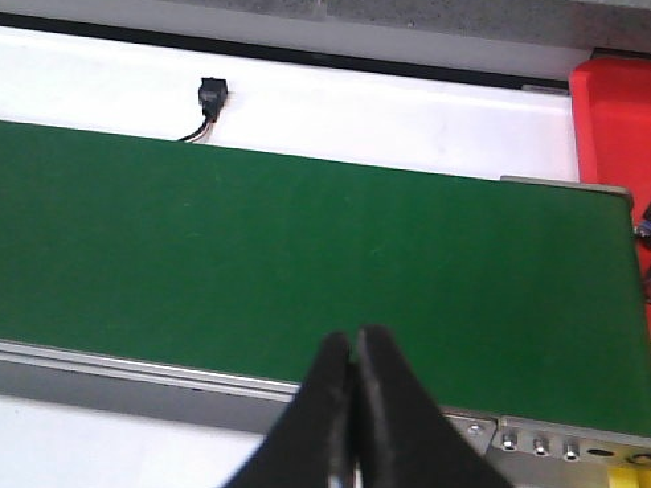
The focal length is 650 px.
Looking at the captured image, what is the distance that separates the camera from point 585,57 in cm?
51.0

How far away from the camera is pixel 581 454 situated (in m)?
0.310

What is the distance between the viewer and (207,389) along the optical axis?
0.329 metres

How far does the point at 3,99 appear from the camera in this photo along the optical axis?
54.7 cm

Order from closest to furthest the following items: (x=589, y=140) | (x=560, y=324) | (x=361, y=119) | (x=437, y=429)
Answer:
(x=437, y=429), (x=560, y=324), (x=589, y=140), (x=361, y=119)

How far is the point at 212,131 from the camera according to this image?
52.1 cm

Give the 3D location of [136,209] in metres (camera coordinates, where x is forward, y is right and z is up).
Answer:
(0.383, -0.109, 0.020)

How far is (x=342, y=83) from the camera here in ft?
1.814

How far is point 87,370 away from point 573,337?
244mm

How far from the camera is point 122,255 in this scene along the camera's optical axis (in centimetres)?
36.4

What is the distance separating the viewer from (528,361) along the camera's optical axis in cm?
32.2

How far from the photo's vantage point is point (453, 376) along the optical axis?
0.319 meters

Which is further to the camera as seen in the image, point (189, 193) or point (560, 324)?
point (189, 193)

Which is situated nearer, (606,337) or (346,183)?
(606,337)

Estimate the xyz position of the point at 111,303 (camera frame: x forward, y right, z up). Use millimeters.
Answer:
(346, -110, -30)

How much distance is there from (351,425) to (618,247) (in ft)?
1.039

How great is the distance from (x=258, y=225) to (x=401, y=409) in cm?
29.5

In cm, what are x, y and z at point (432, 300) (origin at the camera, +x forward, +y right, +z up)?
(34.4, 5.6, -3.0)

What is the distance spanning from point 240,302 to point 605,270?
197mm

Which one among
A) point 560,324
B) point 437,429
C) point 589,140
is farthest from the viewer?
point 589,140

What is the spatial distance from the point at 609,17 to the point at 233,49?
0.314m

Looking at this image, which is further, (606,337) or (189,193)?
(189,193)
